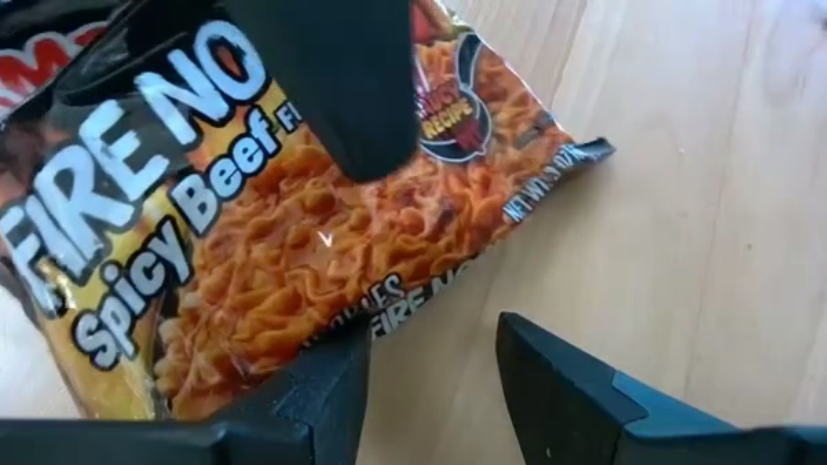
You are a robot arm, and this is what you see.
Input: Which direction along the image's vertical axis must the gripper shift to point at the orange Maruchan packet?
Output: up
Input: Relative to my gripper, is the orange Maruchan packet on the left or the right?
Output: left
